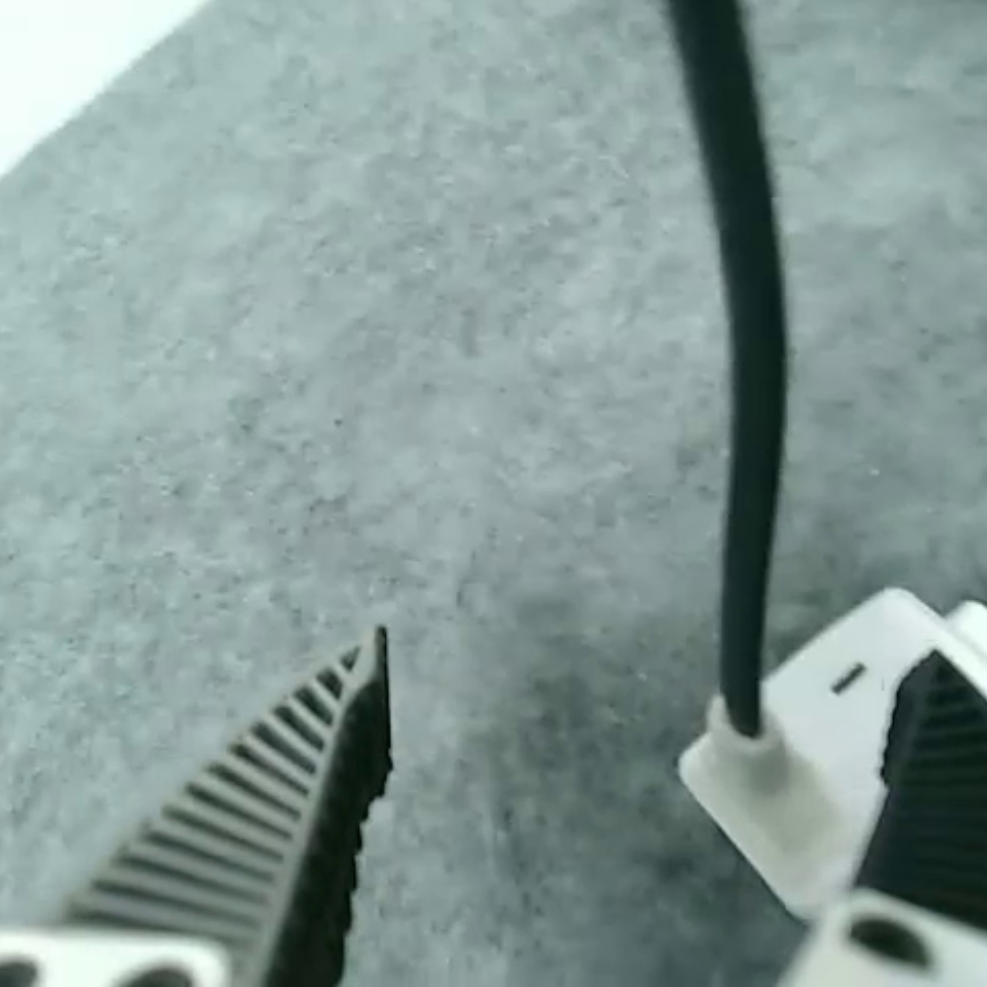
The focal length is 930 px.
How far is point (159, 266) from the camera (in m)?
0.24
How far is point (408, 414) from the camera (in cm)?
20.0
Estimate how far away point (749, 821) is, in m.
0.15
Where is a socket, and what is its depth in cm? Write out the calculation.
Pixel: (829, 751)
Endpoints: (732, 840), (983, 609)
Span in pixels = √((983 − 732)² + (840 − 609)²) = 341 px
Real span ≈ 5.7 cm
Depth = focal length × real span ÷ span in pixels = 930 × 5.7 ÷ 341 = 15.5 cm
